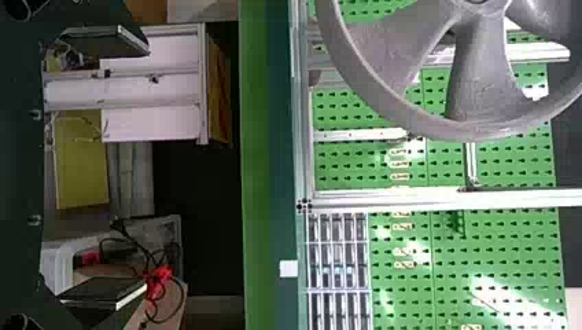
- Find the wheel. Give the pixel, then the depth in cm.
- (481, 83), 28.5 cm
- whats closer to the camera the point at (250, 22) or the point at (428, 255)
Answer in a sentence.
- Of the two, the point at (250, 22) and the point at (428, 255), the one nearest the camera is the point at (250, 22).
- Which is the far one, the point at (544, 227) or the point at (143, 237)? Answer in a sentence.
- Between the point at (544, 227) and the point at (143, 237), the one lying at greater depth is the point at (544, 227).
